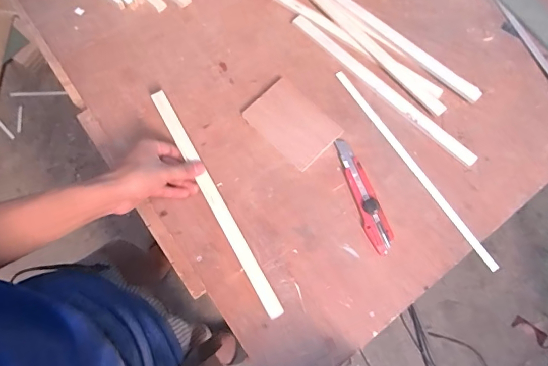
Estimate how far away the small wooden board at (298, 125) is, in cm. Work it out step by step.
Edges: (260, 94), (324, 153)
True size ≈ 13.1 cm
Size in pixels = √((324 − 260)² + (153 − 94)²) = 87 px
Focal length ≈ 400 px
Distance from the camera = focal length × true size / size in pixels = 400 × 13.1 / 87 = 60.2 cm
